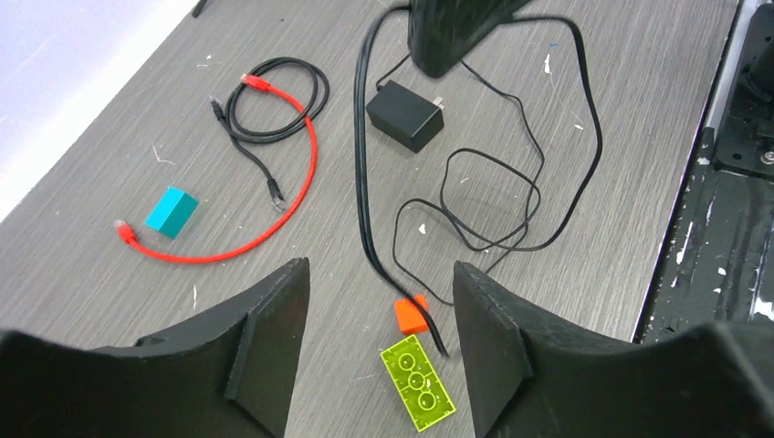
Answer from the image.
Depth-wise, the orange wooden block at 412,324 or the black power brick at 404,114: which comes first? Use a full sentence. Depth-wise, of the orange wooden block at 412,324 and the black power brick at 404,114, the nearer is the orange wooden block.
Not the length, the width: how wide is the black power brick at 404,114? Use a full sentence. From the image, the width of the black power brick at 404,114 is estimated at 0.050 m.
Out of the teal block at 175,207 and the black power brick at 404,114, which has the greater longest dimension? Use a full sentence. The larger object between the teal block at 175,207 and the black power brick at 404,114 turns out to be the black power brick.
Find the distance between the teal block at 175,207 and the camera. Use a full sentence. The camera is separated from the teal block at 175,207 by 0.425 m.
